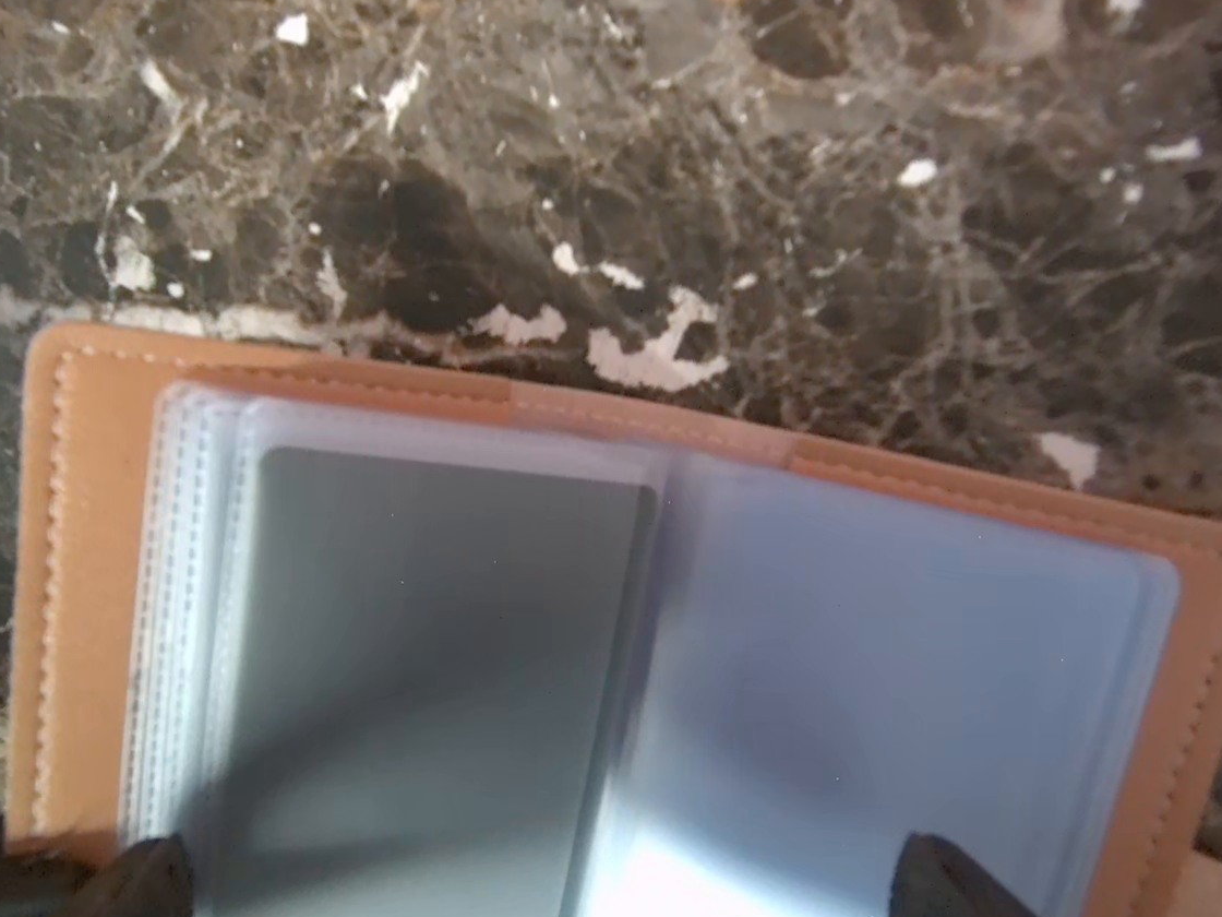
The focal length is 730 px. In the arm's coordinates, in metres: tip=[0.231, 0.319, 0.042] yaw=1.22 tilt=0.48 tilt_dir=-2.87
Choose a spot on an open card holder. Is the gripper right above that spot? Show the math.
Open card holder: at (75, 574)
Spot straight below the gripper: (563, 818)
Gap right in the image ≈ -0.052 m
Gap up in the image ≈ 0.036 m
Image right, in the arm's axes = (cos(yaw), sin(yaw)) = (cos(1.22), sin(1.22)) = (0.344, 0.939)
Image up, in the arm's axes = (-sin(yaw), cos(yaw)) = (-0.939, 0.344)
Move = gap right × image right + gap up × image up = -0.052 × (0.344, 0.939) + 0.036 × (-0.939, 0.344) = (-0.052, -0.036) m
New position = tip + move = (0.231, 0.319) + (-0.052, -0.036) = (0.179, 0.283) m
Length of the move = √((-0.052)² + (-0.036)²) = 0.063 m
Lined up (within 0.02 m)? 0.063 ≥ 0.02, so no
